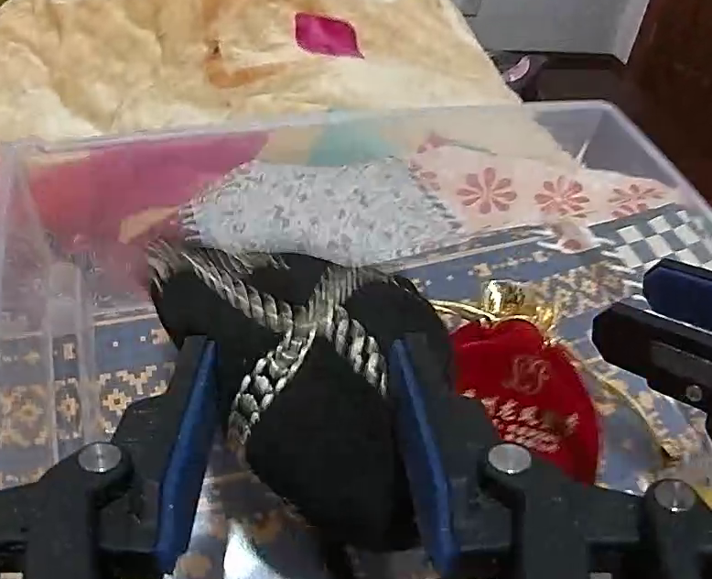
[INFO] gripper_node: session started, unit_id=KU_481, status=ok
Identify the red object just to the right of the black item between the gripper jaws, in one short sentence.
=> It is a red drawstring pouch with gold cords and lettering.
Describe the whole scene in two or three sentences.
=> A gripper with blue-lined jaws is around a black fabric item with silvery braided trim, above or inside a clear plastic container. A red drawstring pouch with gold lettering sits beside it, and patterned fabric in several colours is visible around and through the container. A cream and peach blanket is spread out in the background.
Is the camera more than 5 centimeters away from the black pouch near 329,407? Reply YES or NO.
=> YES.
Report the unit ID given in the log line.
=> The unit ID is KU_481.
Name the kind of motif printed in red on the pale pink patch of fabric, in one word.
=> Flowers
